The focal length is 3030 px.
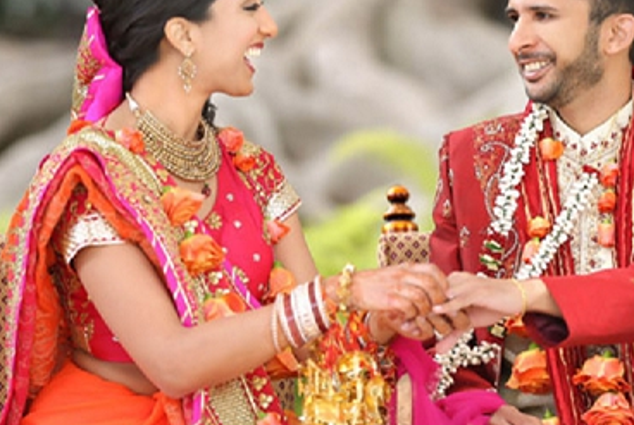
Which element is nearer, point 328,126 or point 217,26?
point 217,26

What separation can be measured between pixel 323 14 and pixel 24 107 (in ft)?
6.08

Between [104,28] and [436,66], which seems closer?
[104,28]

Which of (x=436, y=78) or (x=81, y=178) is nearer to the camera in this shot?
(x=81, y=178)

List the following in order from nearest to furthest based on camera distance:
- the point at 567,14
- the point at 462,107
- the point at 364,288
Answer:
1. the point at 364,288
2. the point at 567,14
3. the point at 462,107

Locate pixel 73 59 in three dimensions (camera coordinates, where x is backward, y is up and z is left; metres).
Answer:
(-18.02, 0.91, 1.45)

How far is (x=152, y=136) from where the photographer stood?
644cm

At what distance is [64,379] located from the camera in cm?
645

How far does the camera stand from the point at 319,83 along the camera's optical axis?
57.4 feet

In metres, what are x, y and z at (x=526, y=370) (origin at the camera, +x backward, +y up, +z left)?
(-6.79, -0.35, -0.47)

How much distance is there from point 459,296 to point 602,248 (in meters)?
0.87

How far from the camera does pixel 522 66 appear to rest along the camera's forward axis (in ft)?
23.1

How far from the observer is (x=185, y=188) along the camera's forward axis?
6544 millimetres

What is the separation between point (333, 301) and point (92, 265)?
536 millimetres

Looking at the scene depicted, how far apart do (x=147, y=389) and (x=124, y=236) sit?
0.42 meters

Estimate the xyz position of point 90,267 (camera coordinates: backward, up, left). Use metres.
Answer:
(-6.13, -0.11, 0.46)

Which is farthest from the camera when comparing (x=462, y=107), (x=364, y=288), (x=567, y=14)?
(x=462, y=107)

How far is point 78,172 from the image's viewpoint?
20.2ft

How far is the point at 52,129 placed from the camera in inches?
700

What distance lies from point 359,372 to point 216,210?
65cm

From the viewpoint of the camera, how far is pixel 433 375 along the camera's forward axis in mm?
6904

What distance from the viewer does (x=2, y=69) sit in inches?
707

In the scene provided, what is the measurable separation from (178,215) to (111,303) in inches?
12.3
